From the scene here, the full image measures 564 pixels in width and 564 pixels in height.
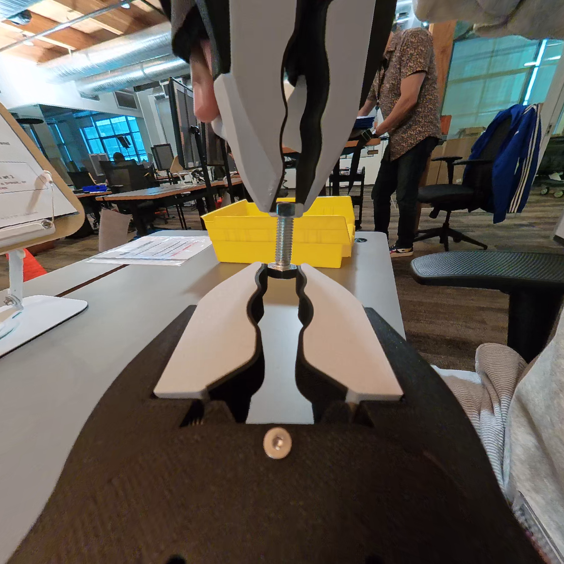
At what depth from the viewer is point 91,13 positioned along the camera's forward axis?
3425 mm

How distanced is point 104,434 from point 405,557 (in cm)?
6.4

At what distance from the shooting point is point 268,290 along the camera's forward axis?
39.7cm

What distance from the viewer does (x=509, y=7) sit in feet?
0.697

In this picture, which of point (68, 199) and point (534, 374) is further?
point (68, 199)

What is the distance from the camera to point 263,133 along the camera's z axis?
0.097 metres

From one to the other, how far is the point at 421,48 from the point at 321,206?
1646 millimetres

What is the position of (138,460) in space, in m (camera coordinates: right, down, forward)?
(-0.029, 0.036, 0.048)

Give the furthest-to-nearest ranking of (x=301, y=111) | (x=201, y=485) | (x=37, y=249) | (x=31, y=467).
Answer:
(x=37, y=249) → (x=31, y=467) → (x=301, y=111) → (x=201, y=485)

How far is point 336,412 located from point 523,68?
6871mm

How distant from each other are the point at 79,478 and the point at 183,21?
15.5 centimetres

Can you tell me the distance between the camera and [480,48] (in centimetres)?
416.5

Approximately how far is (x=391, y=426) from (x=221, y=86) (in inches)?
4.83

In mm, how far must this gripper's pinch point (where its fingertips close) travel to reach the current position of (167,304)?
306

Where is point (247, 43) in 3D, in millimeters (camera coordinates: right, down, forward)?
(-12, -84, 83)

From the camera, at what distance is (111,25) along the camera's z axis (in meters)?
4.199

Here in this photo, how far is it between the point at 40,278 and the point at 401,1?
5.684 meters

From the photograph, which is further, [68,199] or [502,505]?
[68,199]

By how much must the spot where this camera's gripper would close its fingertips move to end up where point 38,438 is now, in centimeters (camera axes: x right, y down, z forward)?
(-20.5, 14.2, 5.7)

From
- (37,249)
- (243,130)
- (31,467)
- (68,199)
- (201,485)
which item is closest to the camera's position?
(201,485)

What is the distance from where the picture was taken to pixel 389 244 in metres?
2.499

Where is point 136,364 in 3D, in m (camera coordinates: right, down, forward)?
(-0.044, 0.025, 0.071)

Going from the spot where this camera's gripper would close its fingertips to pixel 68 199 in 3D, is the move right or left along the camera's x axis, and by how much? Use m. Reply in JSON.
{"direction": "left", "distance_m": 0.333}

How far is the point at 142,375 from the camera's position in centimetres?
6.8

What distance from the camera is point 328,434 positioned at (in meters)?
0.051

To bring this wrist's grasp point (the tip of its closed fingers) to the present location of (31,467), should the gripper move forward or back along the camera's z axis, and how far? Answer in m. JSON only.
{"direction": "forward", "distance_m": 0.037}

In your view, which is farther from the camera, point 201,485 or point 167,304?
point 167,304
